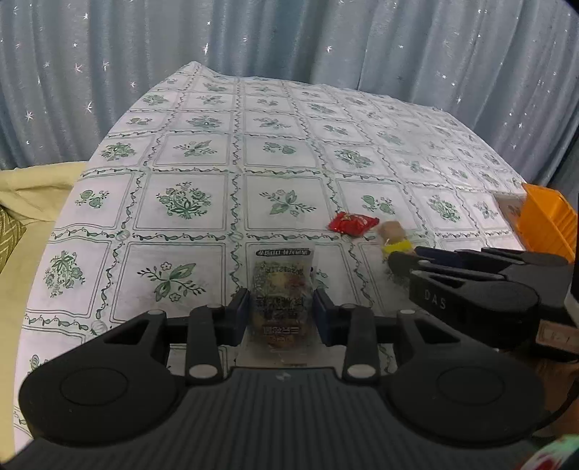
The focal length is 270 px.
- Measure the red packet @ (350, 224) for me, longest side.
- 3.7 cm
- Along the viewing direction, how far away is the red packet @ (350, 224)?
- 24.2 cm
